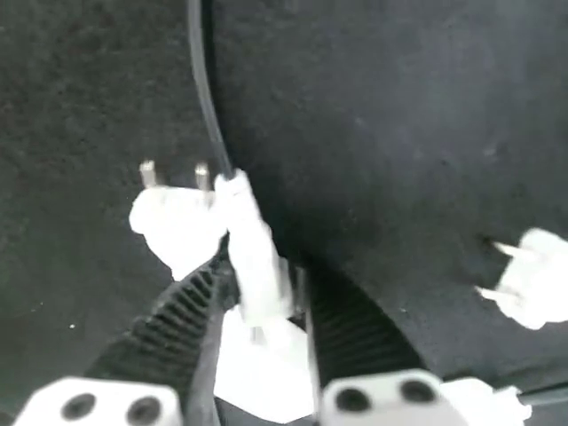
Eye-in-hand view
The depth of the white plug located at [173, 218] minus the depth of the black bench located at [399, 106] comes out to 22 mm.
The picture puts the spot at pixel [287, 108] at a depth of 91 mm.
The estimated distance from the black bench located at [399, 106] to the white plug located at [173, 218] is 65 mm.
Of the spot at pixel [556, 209] and the spot at pixel [426, 311], the shallower in depth is the spot at pixel [556, 209].
By my estimate, the spot at pixel [516, 15] is 76 mm from the camera.
The camera sees the spot at pixel [205, 309] at a depth of 98 mm.
